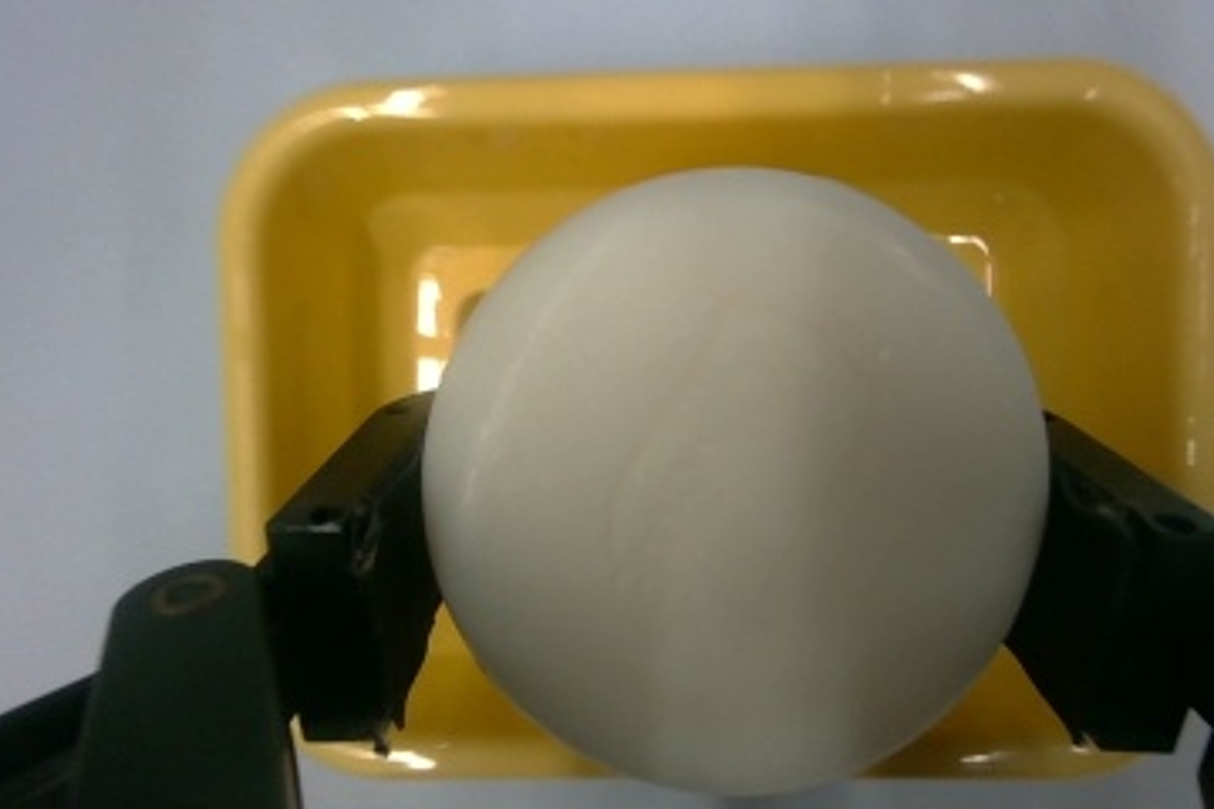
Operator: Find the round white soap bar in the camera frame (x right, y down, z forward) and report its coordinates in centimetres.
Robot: 0.9, 0.3, 6.2
